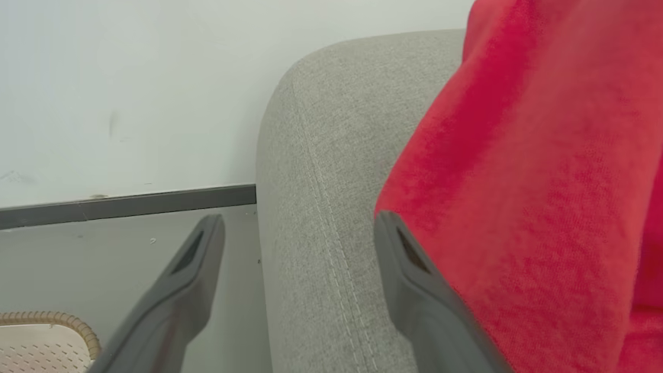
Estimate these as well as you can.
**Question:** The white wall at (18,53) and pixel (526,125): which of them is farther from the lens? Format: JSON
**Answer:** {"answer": "white wall at (18,53)"}

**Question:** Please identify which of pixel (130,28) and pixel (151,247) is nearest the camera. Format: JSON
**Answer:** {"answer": "pixel (130,28)"}

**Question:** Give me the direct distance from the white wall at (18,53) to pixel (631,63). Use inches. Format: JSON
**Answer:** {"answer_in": 21}

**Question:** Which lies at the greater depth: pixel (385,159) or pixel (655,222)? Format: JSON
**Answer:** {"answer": "pixel (385,159)"}

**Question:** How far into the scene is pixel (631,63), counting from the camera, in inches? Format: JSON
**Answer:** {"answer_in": 4}

